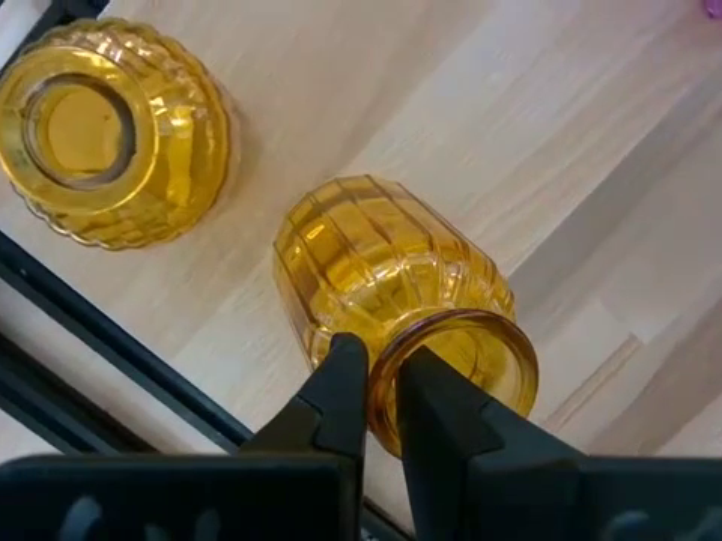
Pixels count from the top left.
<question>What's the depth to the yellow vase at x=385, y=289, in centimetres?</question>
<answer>About 10.9 centimeters</answer>
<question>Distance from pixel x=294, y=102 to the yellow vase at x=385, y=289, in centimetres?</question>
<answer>About 11.9 centimeters</answer>
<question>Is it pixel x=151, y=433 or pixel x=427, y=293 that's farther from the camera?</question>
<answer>Pixel x=151, y=433</answer>
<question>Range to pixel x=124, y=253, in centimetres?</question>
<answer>About 20.0 centimeters</answer>
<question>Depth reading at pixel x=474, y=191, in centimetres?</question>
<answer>About 21.3 centimeters</answer>
